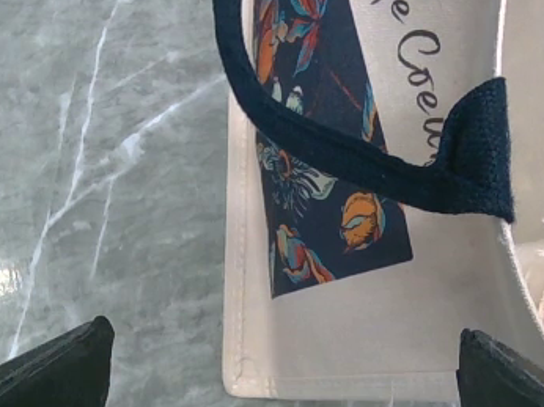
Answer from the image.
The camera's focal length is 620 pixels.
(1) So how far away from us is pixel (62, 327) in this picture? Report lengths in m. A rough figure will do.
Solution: about 0.33 m
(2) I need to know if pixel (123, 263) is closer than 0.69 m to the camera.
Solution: yes
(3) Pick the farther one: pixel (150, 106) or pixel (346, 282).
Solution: pixel (150, 106)
